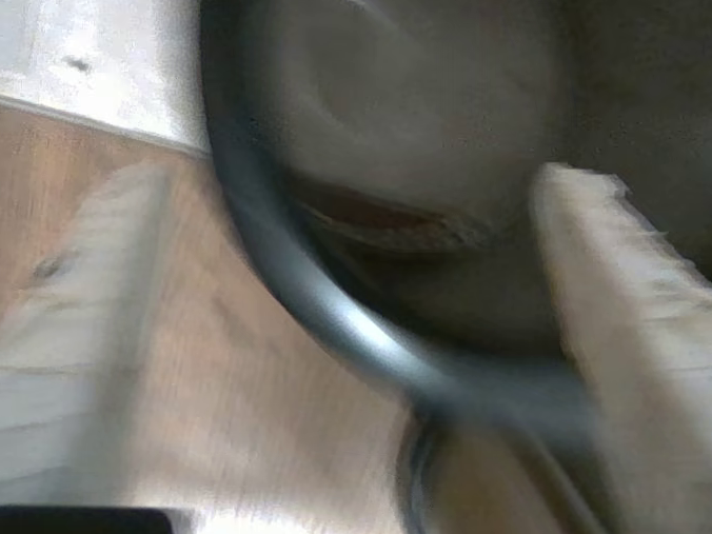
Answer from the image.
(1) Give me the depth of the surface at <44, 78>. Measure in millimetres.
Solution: 442 mm.
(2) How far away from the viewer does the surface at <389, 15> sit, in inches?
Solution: 17.9 in.
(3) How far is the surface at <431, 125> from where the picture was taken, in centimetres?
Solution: 47.3 cm.
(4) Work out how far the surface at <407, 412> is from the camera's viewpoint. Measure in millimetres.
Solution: 526 mm.
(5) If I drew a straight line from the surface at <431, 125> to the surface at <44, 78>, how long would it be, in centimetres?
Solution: 26.8 cm.
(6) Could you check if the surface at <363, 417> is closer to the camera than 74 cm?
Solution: Yes.
